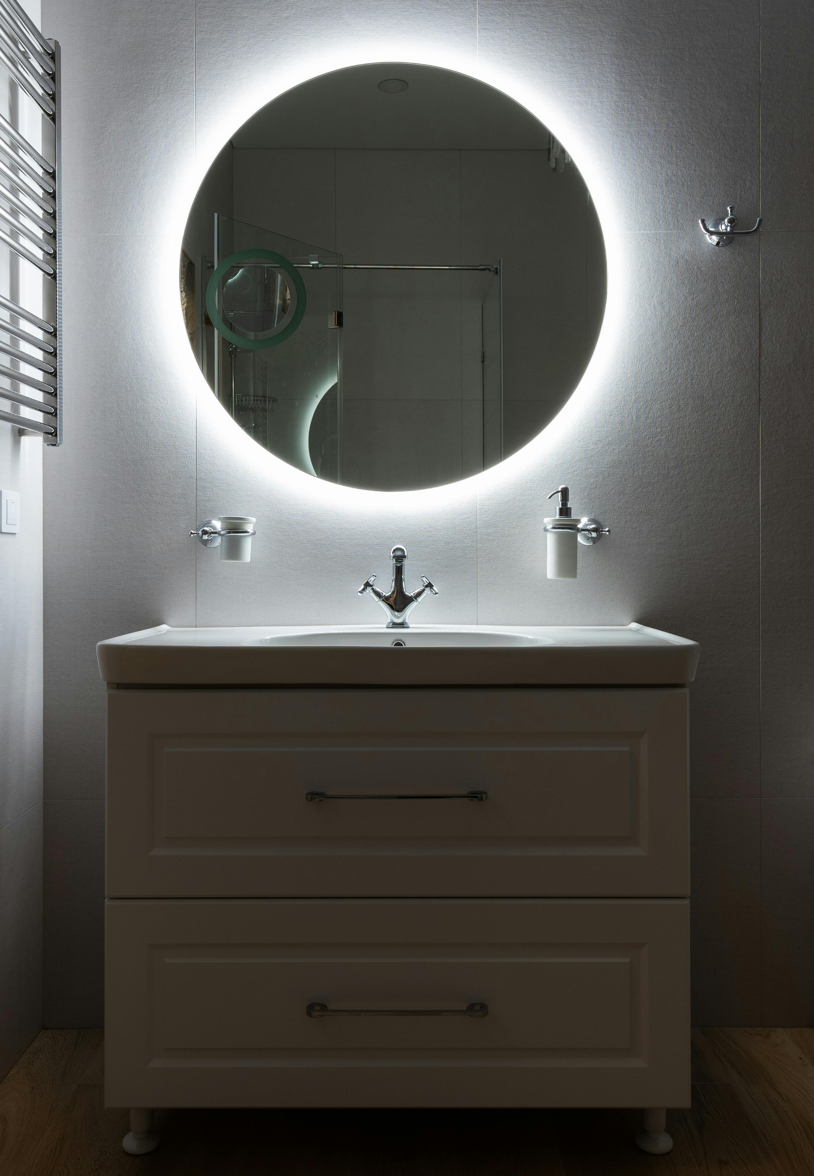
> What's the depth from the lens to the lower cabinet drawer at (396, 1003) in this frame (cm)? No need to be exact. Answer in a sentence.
From where the picture was taken, the lower cabinet drawer at (396, 1003) is about 167 cm away.
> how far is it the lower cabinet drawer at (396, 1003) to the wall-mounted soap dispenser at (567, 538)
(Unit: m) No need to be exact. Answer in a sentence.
The segment joining the lower cabinet drawer at (396, 1003) and the wall-mounted soap dispenser at (567, 538) has a length of 0.94 m.
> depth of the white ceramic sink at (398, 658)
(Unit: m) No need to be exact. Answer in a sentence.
The white ceramic sink at (398, 658) is at a depth of 1.65 m.
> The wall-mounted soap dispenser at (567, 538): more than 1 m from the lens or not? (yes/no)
yes
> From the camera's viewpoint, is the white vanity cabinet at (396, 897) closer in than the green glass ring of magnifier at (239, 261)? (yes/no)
yes
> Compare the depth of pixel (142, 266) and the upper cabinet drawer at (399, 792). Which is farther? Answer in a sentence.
Of the pair pixel (142, 266) and the upper cabinet drawer at (399, 792), the one farther out is pixel (142, 266).
